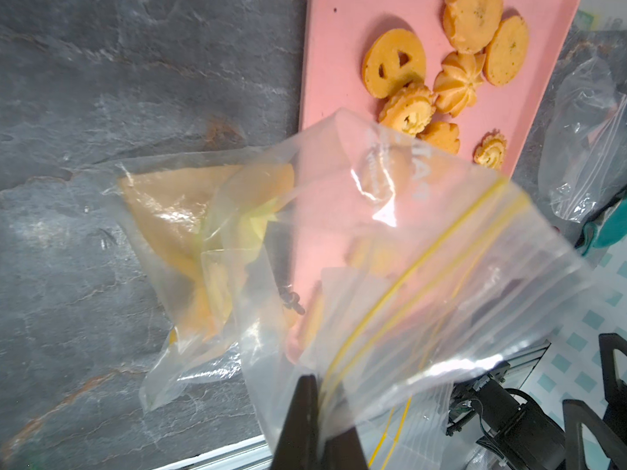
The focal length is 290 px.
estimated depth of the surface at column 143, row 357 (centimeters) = 19
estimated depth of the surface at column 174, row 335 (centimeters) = 19
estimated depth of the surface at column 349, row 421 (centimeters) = 7
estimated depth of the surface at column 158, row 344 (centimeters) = 19
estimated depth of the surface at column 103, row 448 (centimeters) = 21
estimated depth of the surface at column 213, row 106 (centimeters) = 14
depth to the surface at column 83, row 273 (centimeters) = 15
